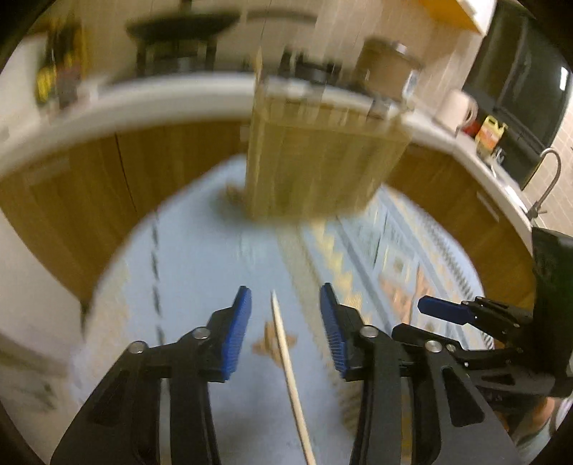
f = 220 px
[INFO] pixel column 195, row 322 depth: 18.2 centimeters
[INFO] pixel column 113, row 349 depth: 14.0 centimeters
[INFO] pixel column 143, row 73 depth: 29.9 centimeters
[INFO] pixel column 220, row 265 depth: 22.2 centimeters
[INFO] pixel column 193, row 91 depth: 25.4 centimeters
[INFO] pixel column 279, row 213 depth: 25.6 centimeters
